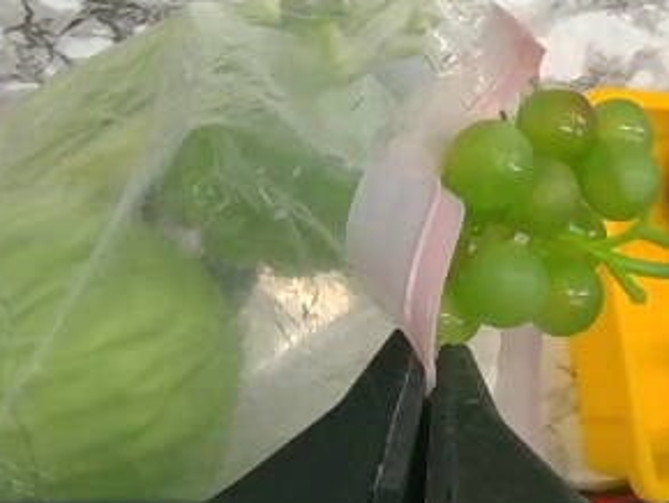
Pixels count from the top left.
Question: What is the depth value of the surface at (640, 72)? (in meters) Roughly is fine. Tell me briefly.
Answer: Relative to the camera, the surface at (640, 72) sits at a depth of 0.64 meters.

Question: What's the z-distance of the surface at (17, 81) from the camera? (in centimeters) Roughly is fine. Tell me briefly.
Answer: The z-distance from the camera to the surface at (17, 81) is 43 centimeters.

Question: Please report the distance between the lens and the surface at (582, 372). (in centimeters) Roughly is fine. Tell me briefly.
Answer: The distance between the lens and the surface at (582, 372) is 55 centimeters.

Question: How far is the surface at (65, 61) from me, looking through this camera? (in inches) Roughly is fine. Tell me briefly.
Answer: The range from the camera to the surface at (65, 61) is 17 inches.

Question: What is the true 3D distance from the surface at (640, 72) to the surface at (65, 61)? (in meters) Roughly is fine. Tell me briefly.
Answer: Between the surface at (640, 72) and the surface at (65, 61), the distance is 0.40 meters.

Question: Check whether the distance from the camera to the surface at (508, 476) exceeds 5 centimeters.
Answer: yes

